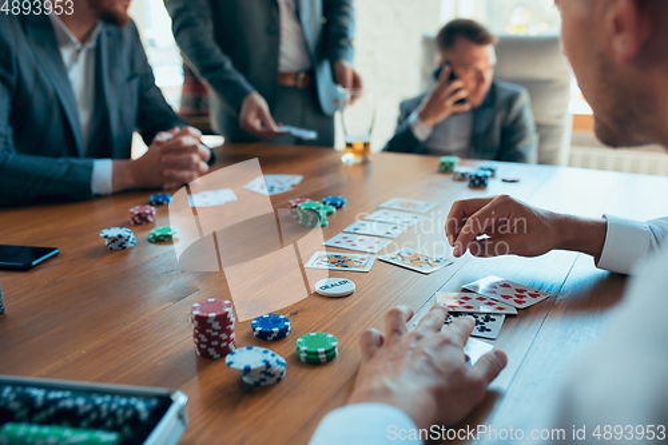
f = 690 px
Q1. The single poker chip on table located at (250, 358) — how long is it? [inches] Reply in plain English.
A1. I make the single poker chip on table located at (250, 358) about 1.6 inches.

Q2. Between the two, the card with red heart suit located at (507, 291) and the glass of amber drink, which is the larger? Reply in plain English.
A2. Going with the glass of amber drink.

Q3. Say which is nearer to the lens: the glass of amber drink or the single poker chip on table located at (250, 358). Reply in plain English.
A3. Closer: the single poker chip on table

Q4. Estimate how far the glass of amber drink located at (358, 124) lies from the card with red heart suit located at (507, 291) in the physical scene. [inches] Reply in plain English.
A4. That's roughly 24.5 inches.

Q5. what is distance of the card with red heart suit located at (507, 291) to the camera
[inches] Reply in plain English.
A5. Roughly 26.4 inches.

